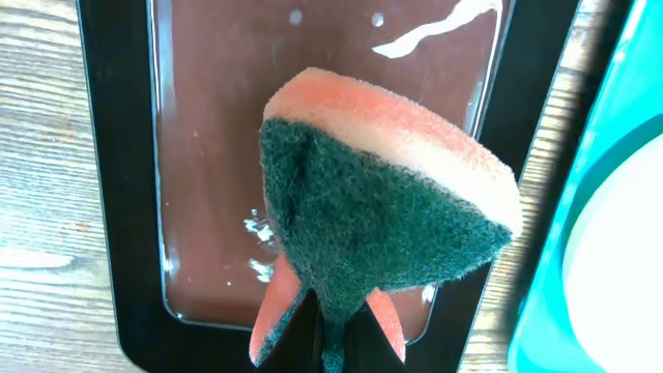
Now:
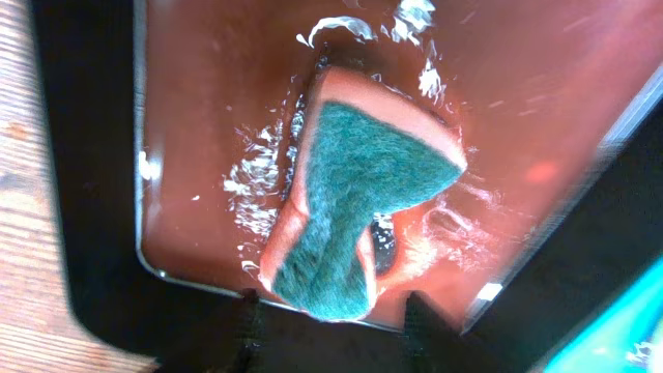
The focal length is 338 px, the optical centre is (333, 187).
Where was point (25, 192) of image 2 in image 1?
[86, 269]
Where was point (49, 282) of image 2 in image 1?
[101, 342]
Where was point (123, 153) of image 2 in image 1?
[150, 228]
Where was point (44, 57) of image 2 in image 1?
[108, 176]
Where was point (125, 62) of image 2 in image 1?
[149, 171]
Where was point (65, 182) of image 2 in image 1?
[117, 247]
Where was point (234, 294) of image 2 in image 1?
[238, 328]
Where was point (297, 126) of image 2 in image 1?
hidden
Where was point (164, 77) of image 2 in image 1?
[172, 176]
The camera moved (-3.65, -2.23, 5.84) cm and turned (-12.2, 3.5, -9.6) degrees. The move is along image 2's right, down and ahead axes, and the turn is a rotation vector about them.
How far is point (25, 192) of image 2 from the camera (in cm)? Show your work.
Same point in image 1: (86, 269)
Lens distortion: small
With the camera's turn undone = (86, 269) rotated by (12.2, -3.5, 9.6) degrees = (53, 153)
Shift in y = 153 - 192 = -39 px
Pixels from centre = 153 - 187 = -34 px
Depth = (focal length * move down - pixels from centre * move ahead) / shift = (338 * (-2.23) - (-34) * 5.84) / (-39) = (-753.74 - (-198.56)) / (-39) = -555.18 / (-39) = 14.2 cm
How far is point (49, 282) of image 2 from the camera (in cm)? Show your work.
Same point in image 1: (101, 342)
Lens distortion: small
With the camera's turn undone = (101, 342) rotated by (12.2, -3.5, 9.6) degrees = (68, 226)
Shift in y = 226 - 282 = -56 px
Pixels from centre = 226 - 187 = 39 px
Depth = (focal length * move down - pixels from centre * move ahead) / shift = (338 * (-2.23) - 39 * 5.84) / (-56) = (-753.74 - 227.76) / (-56) = -981.5 / (-56) = 17.5 cm
